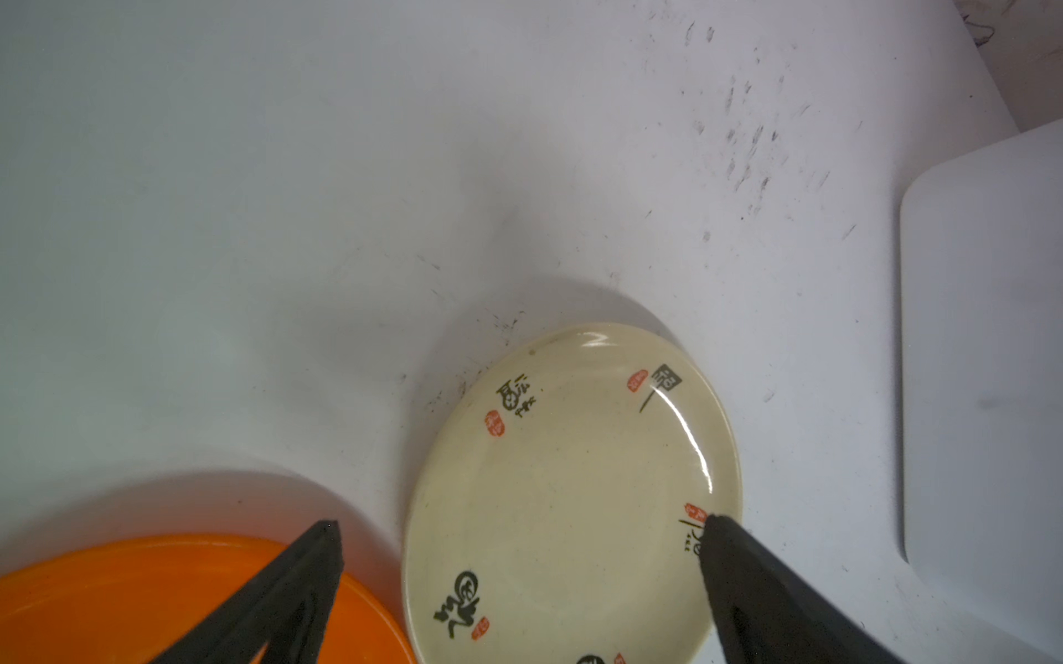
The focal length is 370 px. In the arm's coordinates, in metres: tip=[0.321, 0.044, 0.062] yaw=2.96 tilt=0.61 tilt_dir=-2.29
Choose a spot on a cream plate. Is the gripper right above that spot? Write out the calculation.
Cream plate: at (581, 466)
Where the gripper would land: (475, 477)
Offset right in the image ≈ 0.047 m
Offset up in the image ≈ -0.003 m
Image right, in the arm's axes = (cos(yaw), sin(yaw)) = (cos(2.96), sin(2.96)) = (-0.984, 0.181)
Image up, in the arm's axes = (-sin(yaw), cos(yaw)) = (-0.181, -0.984)
Move = offset right × image right + offset up × image up = 0.047 × (-0.984, 0.181) + (-0.003) × (-0.181, -0.984) = (-0.046, 0.011) m
Goal = tip + move = (0.321, 0.044) + (-0.046, 0.011) = (0.275, 0.055) m
Distance to move = √((-0.046)² + 0.011²) = 0.047 m
Lined up (within 0.02 m)? 0.047 ≥ 0.02, so no
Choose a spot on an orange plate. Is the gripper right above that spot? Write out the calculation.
Orange plate: at (108, 602)
Where the gripper would land: (475, 477)
Offset right in the image ≈ -0.099 m
Offset up in the image ≈ -0.014 m
Image right, in the arm's axes = (cos(yaw), sin(yaw)) = (cos(2.96), sin(2.96)) = (-0.984, 0.181)
Image up, in the arm's axes = (-sin(yaw), cos(yaw)) = (-0.181, -0.984)
Move = offset right × image right + offset up × image up = -0.099 × (-0.984, 0.181) + (-0.014) × (-0.181, -0.984) = (0.100, -0.004) m
Goal = tip + move = (0.321, 0.044) + (0.100, -0.004) = (0.421, 0.040) m
Distance to move = √(0.100² + (-0.004)²) = 0.100 m
Lined up (within 0.02 m)? 0.100 ≥ 0.02, so no
